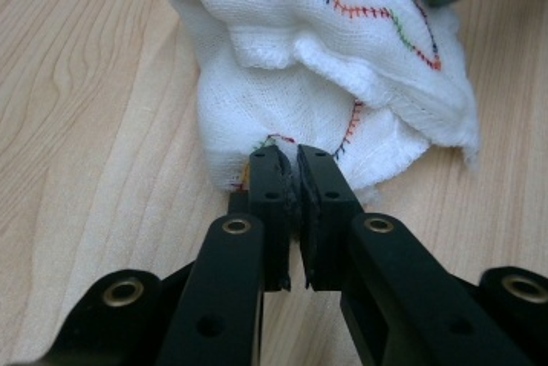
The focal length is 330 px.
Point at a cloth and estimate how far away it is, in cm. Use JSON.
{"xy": [332, 74], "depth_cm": 8.9}
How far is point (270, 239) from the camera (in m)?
0.081
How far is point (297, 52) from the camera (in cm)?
8.9
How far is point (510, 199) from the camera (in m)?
0.123
